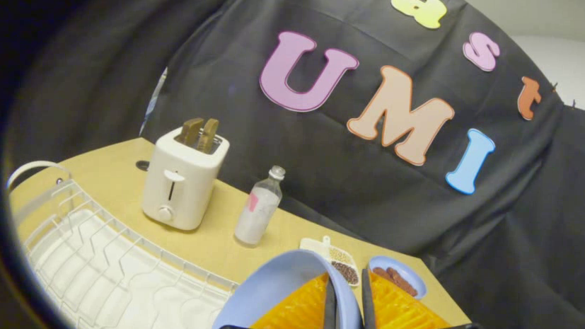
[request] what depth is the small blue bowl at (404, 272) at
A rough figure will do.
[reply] The z-distance from the camera to the small blue bowl at (404, 272) is 56 cm.
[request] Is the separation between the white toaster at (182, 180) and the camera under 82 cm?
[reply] Yes.
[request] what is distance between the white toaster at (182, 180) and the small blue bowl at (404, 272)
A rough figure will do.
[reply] A string stretched from the white toaster at (182, 180) to the small blue bowl at (404, 272) would measure 65 cm.
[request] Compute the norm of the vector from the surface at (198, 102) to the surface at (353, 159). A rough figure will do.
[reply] Between the surface at (198, 102) and the surface at (353, 159), the distance is 65 cm.
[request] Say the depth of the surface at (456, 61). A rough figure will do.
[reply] The distance from the camera to the surface at (456, 61) is 72 cm.
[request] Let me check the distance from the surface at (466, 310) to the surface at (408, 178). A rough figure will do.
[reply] The distance from the surface at (466, 310) to the surface at (408, 178) is 86 cm.
